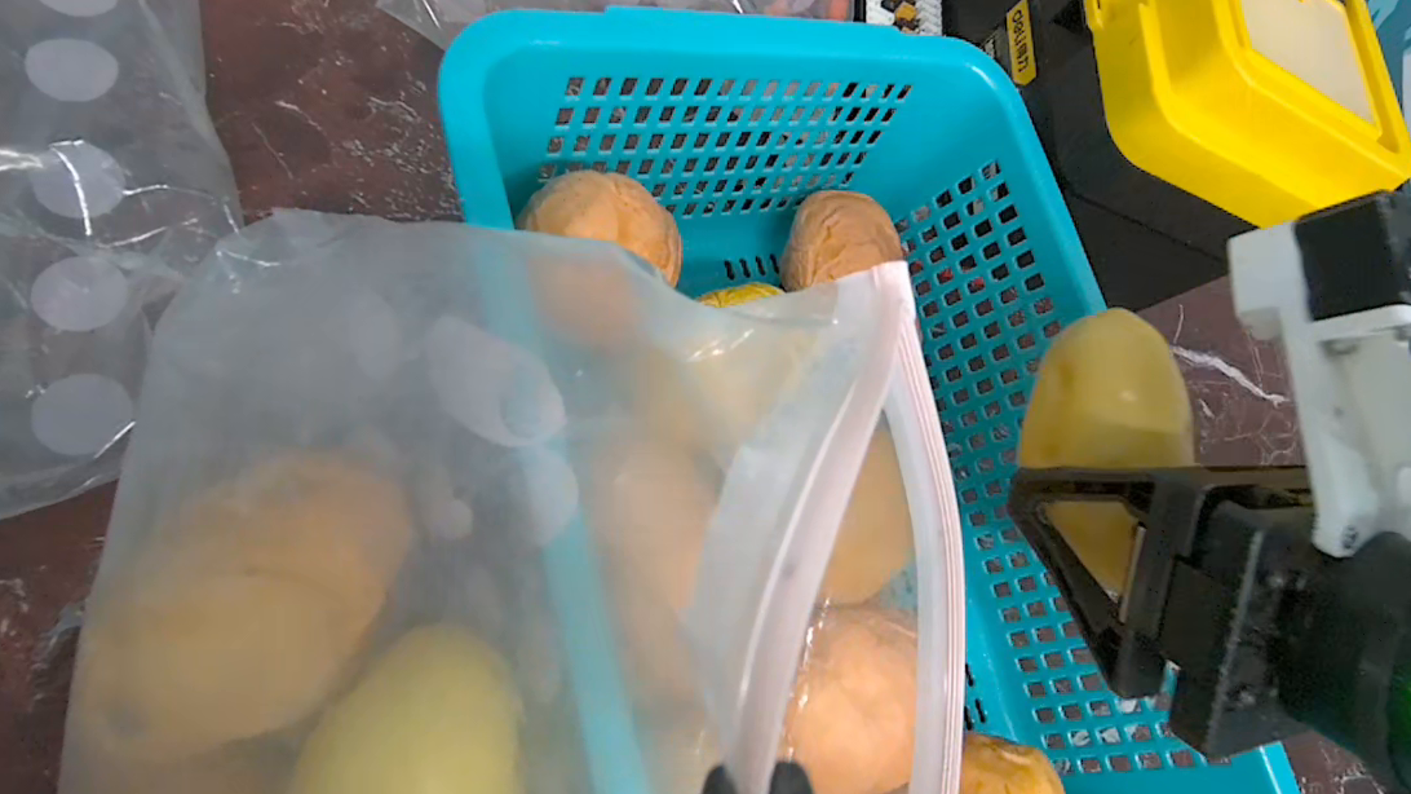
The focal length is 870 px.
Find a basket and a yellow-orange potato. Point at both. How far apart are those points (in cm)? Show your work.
Basket: at (743, 110), depth ≈ 35.5 cm
Yellow-orange potato: at (846, 239), depth ≈ 38.9 cm
Offset in the image plane ≈ 6.6 cm
Depth offset = 38.9 - 35.5 = 3.4 cm
Distance = √(offset in the image plane² + depth offset²) = √(6.6² + 3.4²) = 7.4 cm
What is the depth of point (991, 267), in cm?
40.9
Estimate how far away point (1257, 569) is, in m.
0.231
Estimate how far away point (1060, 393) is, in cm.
32.2
